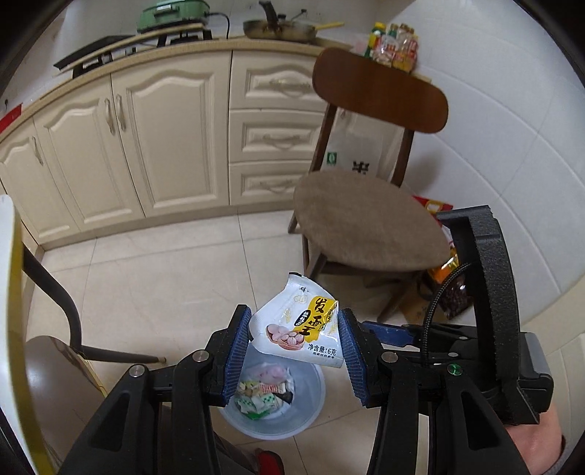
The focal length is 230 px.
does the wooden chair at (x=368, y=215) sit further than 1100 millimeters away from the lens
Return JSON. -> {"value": false}
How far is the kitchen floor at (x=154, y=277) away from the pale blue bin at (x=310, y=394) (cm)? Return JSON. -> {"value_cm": 74.4}
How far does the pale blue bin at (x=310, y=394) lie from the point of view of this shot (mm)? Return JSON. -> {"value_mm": 609}
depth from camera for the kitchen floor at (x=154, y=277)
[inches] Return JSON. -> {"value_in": 33.7}
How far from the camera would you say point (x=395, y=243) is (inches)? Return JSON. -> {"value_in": 22.0}
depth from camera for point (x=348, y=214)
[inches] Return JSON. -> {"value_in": 23.2}
